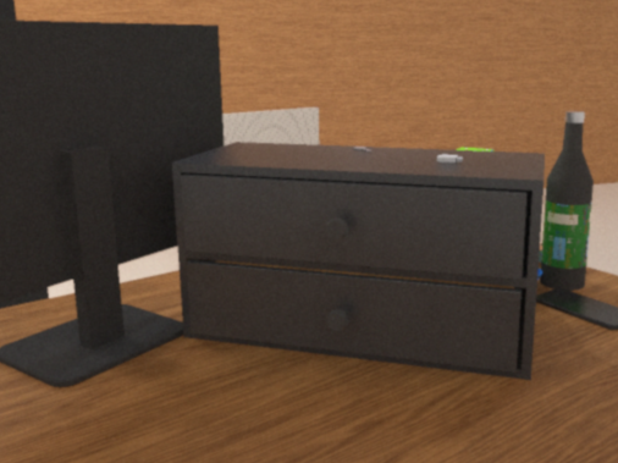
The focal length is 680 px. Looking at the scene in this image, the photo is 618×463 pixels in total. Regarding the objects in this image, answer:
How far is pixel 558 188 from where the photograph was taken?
1.113 m

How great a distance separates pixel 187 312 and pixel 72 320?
0.192 meters

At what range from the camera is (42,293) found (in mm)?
2243

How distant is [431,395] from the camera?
82.4 centimetres

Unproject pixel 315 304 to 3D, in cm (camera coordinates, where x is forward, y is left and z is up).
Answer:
(90.9, -0.9, -9.7)

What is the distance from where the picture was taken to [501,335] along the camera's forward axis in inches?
32.93

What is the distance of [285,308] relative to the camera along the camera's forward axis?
3.038 feet

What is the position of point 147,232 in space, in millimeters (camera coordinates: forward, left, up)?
(1031, 240, -1)

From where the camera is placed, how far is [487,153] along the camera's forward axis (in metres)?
0.979

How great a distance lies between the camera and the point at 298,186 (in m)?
0.873

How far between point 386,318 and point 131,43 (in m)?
0.516

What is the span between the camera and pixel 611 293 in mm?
1130

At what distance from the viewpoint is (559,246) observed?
1134 millimetres

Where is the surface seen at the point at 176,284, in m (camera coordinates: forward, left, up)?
(1.228, 0.234, -0.093)

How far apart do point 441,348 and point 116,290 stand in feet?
1.490

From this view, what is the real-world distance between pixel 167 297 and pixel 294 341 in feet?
1.048
